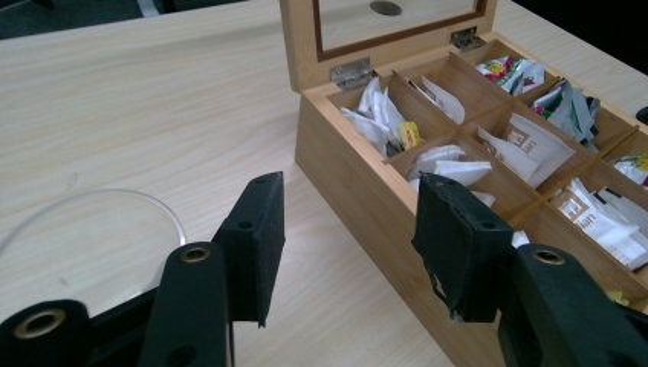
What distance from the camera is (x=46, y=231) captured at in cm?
22.8

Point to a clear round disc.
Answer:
[83, 246]

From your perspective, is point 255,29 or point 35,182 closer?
point 35,182

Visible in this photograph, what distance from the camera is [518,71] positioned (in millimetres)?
303

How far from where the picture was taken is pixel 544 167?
25.0cm

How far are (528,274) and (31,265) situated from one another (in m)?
0.275

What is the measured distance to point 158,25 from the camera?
39.7 cm

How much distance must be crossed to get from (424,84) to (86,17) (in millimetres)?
1814

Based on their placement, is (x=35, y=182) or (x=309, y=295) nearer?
(x=309, y=295)

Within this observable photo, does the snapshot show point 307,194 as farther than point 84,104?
No

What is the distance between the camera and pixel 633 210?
22.0cm

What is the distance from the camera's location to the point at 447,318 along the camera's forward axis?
0.639 feet

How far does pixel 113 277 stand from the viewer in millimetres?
213

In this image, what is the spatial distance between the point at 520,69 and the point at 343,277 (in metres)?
0.248

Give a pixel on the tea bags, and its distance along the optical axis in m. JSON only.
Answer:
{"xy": [526, 146], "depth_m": 0.254}

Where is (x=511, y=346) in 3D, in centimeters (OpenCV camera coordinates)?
(3.8, 3.3, 6.7)

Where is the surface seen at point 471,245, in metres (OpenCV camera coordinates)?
(0.033, 0.014, 0.074)

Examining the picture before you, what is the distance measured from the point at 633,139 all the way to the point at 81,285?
1.359 ft

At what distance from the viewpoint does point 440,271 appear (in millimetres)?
88
